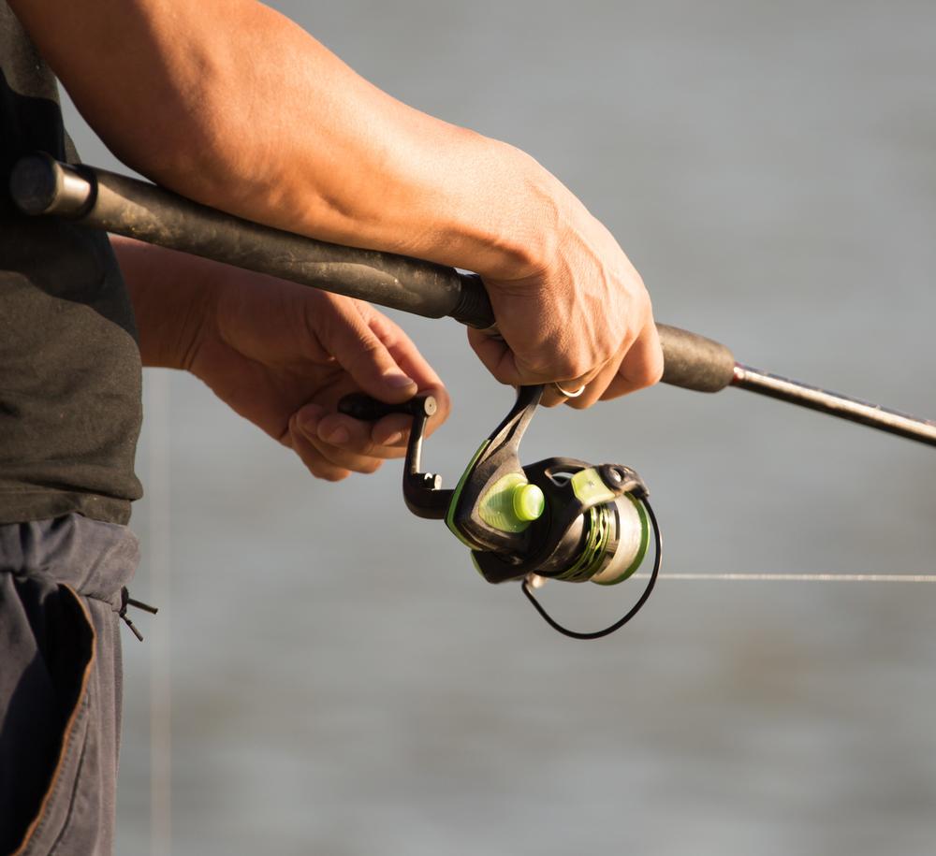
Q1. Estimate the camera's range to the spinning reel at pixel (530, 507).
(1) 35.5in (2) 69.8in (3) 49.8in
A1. 3

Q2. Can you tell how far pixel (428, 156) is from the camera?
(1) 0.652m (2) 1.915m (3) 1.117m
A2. 3

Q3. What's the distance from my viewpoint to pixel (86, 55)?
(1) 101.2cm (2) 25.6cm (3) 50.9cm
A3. 1

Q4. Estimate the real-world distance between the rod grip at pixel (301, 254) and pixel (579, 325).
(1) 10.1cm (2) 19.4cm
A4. 2

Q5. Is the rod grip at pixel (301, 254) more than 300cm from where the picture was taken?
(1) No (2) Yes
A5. 1

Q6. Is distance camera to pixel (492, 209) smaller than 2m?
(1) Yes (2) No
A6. 1

